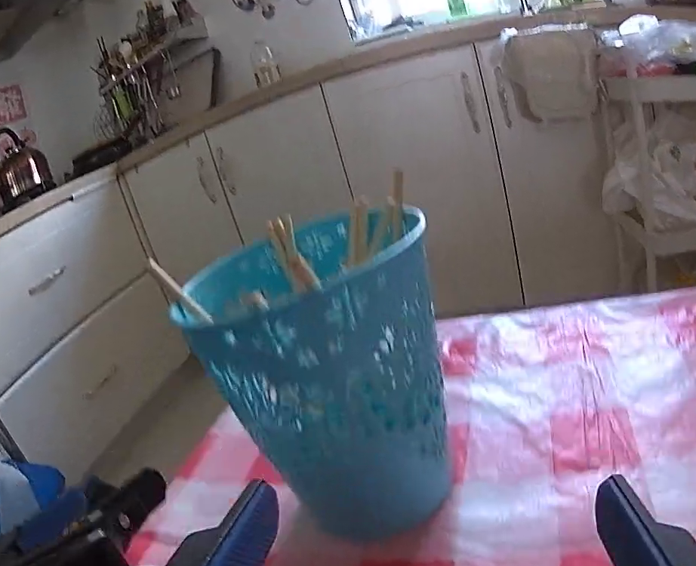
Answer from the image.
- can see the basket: yes
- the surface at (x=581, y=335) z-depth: 34.9cm
